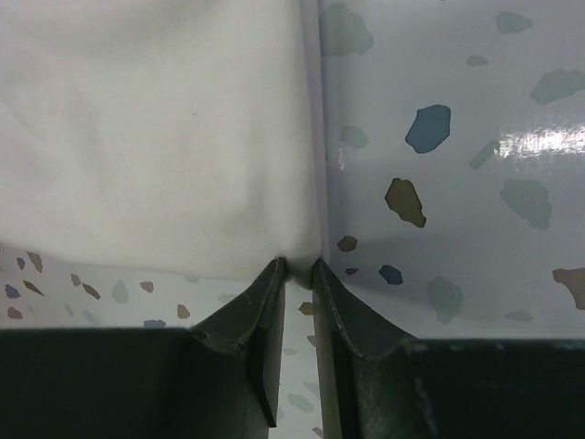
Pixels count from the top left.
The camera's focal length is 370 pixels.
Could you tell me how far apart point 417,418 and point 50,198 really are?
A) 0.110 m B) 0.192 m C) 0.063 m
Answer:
B
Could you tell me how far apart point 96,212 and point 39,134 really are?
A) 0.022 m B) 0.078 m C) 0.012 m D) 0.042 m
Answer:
D
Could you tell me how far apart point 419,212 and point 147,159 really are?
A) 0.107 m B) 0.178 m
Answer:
A
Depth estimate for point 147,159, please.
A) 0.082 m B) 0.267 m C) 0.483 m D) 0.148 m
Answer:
D
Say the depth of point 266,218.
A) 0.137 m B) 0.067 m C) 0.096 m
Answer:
A
